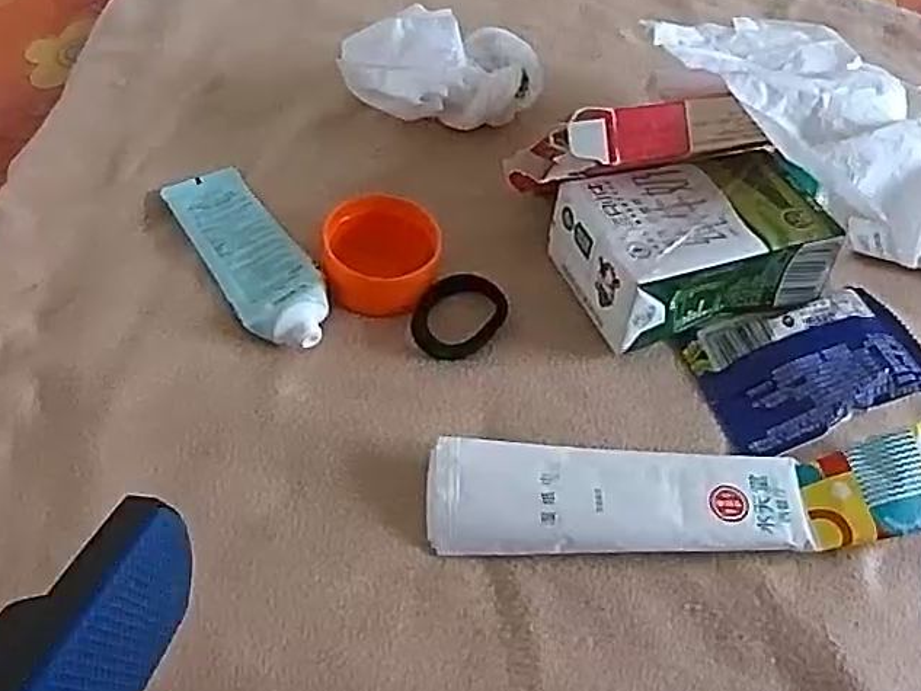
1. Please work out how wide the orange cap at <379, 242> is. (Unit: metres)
around 0.048 metres
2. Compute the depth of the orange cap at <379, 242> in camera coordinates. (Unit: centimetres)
around 36.3 centimetres
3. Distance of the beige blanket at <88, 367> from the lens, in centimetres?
around 30.3 centimetres
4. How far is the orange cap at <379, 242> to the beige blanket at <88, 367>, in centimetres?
around 12.8 centimetres
